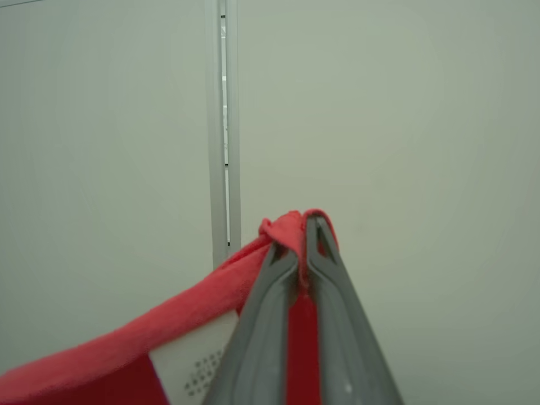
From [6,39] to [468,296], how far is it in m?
1.45

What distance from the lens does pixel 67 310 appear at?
859mm

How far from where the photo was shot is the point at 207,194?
74.2cm

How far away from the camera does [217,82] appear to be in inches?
27.70

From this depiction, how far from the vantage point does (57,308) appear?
865mm

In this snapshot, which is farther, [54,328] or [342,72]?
[54,328]

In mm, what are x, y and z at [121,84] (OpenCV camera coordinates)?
(-394, -315, 761)

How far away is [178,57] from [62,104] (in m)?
0.37

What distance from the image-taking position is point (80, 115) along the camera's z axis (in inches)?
31.28

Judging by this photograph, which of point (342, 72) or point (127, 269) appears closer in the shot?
point (342, 72)

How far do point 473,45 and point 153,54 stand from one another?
774 mm

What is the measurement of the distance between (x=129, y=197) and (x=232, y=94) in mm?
396

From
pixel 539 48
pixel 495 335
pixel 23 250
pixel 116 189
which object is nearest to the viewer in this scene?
pixel 539 48

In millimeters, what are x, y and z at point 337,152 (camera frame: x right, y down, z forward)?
(163, -120, 662)

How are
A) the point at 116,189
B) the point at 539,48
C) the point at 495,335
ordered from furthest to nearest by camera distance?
1. the point at 116,189
2. the point at 495,335
3. the point at 539,48

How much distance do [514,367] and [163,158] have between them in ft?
3.40

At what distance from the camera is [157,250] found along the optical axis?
0.78m

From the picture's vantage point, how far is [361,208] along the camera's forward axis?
2.176 feet

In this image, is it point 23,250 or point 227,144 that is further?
point 23,250

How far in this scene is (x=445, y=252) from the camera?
63.3 centimetres

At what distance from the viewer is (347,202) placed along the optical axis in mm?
669

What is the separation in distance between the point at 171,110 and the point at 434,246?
2.438 feet

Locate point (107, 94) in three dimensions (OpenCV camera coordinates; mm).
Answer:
(-435, -290, 772)
